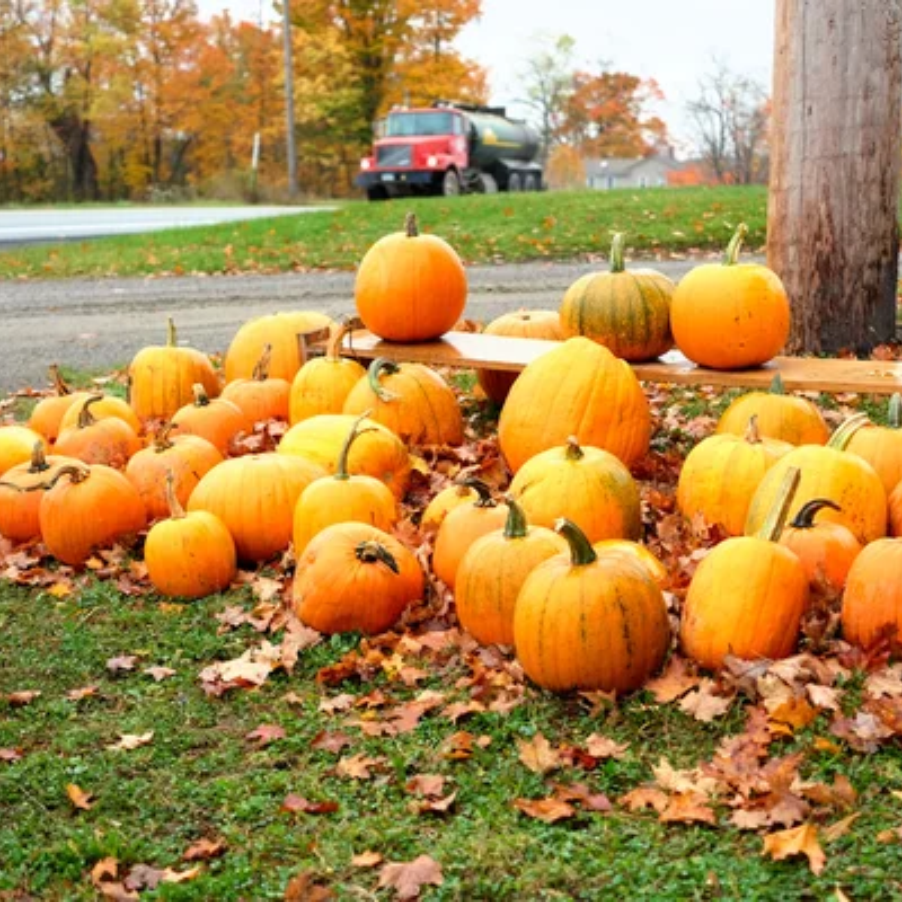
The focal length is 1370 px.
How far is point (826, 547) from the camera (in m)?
4.24
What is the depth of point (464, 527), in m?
4.64
